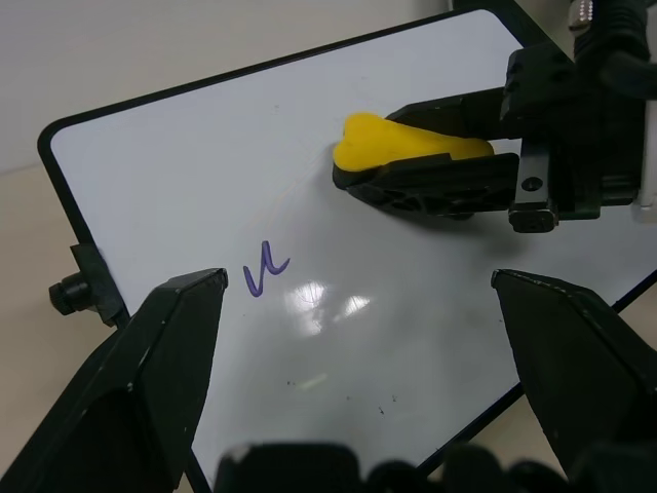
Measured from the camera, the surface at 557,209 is 5.4 in away.
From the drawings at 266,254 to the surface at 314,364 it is 1.9 in.
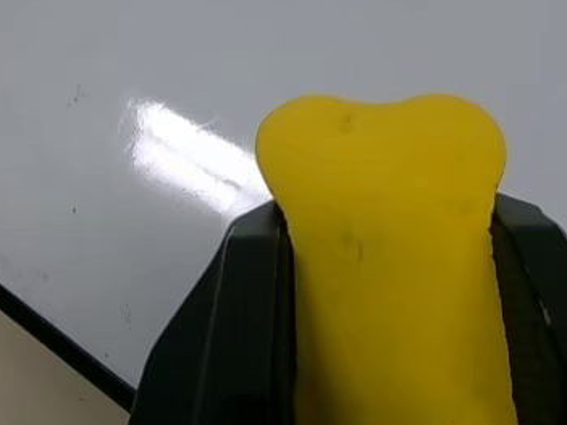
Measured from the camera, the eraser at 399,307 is 3.2 in away.
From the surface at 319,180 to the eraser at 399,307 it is 0.8 in.
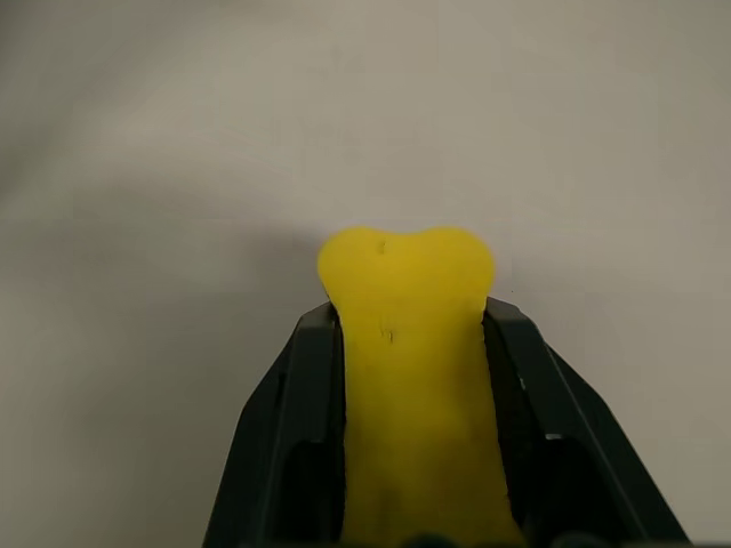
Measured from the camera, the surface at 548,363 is 2.8 in away.
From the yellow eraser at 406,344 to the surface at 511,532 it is 1.3 in.
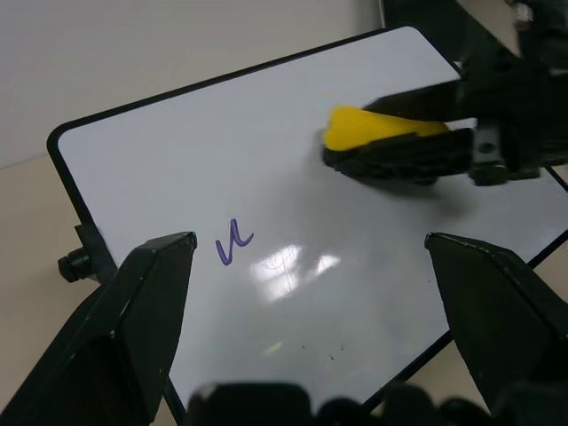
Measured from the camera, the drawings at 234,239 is 6.5 in away.
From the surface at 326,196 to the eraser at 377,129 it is 1.8 in.
